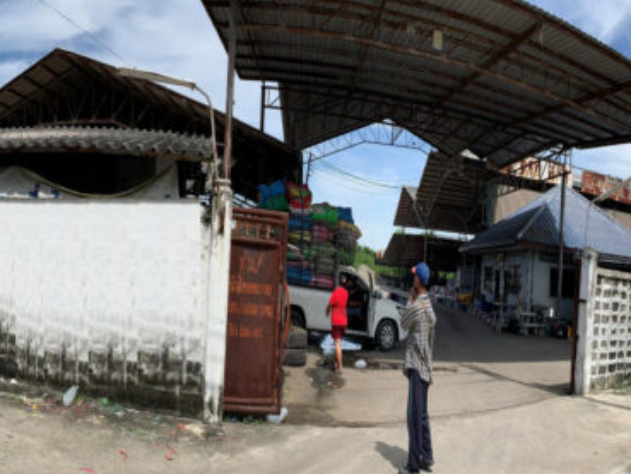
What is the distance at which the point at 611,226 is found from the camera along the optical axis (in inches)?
821

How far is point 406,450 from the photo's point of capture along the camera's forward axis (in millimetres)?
4872

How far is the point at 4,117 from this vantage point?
42.3 feet

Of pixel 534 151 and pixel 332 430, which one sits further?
pixel 534 151

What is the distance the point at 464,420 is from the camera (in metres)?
6.06

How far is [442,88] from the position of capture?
1221 centimetres

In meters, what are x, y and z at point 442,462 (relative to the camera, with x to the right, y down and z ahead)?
(1.16, 2.11, 4.65)

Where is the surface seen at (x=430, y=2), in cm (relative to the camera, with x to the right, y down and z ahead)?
(185, -384, 863)

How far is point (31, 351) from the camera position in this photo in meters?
5.23

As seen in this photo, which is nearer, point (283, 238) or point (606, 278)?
point (283, 238)

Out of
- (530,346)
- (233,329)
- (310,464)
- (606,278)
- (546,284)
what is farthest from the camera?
(546,284)

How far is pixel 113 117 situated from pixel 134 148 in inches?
232

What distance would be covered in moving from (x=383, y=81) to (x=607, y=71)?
4500 mm

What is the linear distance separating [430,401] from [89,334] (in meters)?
4.68

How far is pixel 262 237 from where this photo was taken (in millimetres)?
5467

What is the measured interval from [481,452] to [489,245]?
55.1 ft

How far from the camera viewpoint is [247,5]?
28.6 ft

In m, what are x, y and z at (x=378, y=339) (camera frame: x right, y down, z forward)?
(1.39, 2.33, 11.26)

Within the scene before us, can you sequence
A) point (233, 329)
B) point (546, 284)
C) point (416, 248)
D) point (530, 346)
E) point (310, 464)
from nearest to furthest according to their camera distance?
point (310, 464)
point (233, 329)
point (530, 346)
point (546, 284)
point (416, 248)

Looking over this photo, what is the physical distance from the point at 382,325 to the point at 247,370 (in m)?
6.47

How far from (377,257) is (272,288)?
46.9 meters

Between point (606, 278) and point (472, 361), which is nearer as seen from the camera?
point (606, 278)

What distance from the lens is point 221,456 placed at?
14.4 feet
